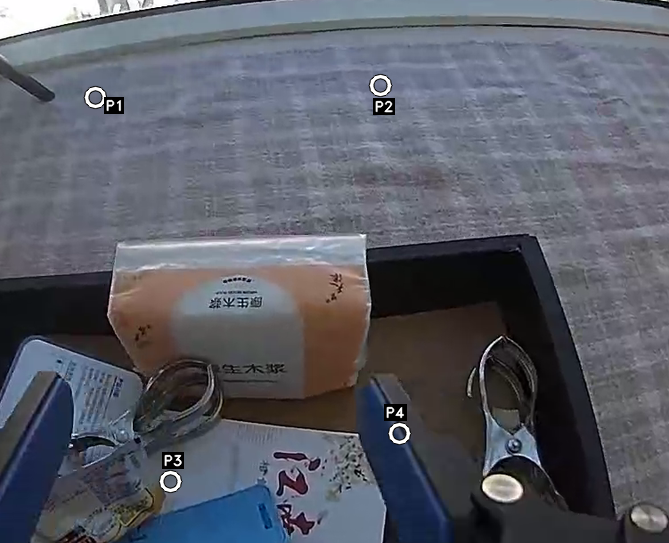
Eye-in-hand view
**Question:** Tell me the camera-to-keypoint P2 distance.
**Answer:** ~43.8 cm

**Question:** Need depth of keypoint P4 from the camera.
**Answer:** ~9.8 cm

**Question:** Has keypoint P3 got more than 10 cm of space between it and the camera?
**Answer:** yes

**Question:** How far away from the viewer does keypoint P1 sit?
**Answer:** ~42.9 cm

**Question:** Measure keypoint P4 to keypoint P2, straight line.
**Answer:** ~38.7 cm

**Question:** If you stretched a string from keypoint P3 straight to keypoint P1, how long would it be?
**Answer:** ~35.1 cm

